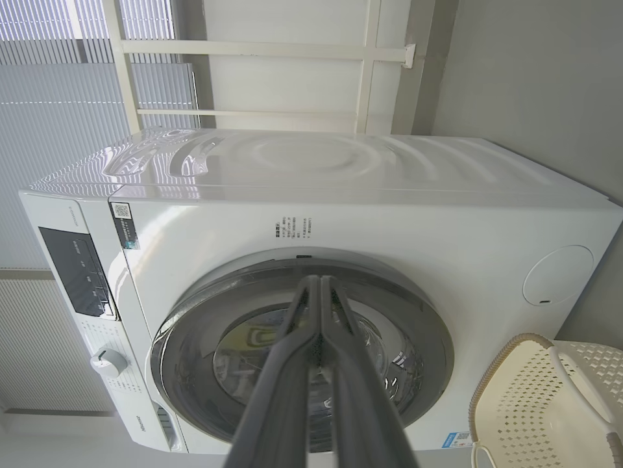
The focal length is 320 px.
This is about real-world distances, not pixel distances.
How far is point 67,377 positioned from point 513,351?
2.13m

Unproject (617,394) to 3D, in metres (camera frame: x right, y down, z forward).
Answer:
(0.328, 0.172, 0.325)

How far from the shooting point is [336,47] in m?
0.99

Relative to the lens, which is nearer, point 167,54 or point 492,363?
point 492,363

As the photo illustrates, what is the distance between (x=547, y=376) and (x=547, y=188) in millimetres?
297

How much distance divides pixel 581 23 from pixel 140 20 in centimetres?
112.2

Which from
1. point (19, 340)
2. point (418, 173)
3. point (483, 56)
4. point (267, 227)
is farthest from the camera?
point (19, 340)

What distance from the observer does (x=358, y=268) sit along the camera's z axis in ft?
1.24

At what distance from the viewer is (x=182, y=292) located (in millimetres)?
438

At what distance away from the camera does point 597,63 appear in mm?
461

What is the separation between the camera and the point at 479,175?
47.6 centimetres

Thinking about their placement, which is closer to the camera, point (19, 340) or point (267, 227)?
point (267, 227)

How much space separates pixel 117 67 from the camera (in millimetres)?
922

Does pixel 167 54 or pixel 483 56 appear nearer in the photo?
pixel 483 56

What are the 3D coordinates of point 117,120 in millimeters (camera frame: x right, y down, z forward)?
(-694, -405, 1116)

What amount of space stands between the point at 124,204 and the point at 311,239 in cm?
23.0

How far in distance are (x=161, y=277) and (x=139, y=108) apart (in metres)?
0.85

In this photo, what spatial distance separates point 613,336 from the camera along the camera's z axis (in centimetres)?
43.5

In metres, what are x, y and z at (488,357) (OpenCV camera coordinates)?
(0.290, 0.201, 0.515)

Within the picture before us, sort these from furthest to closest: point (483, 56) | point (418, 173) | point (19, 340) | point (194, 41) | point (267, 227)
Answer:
point (19, 340), point (194, 41), point (483, 56), point (418, 173), point (267, 227)

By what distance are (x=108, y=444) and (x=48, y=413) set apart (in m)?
0.50

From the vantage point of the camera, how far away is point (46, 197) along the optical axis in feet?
1.26

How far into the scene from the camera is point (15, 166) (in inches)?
46.45
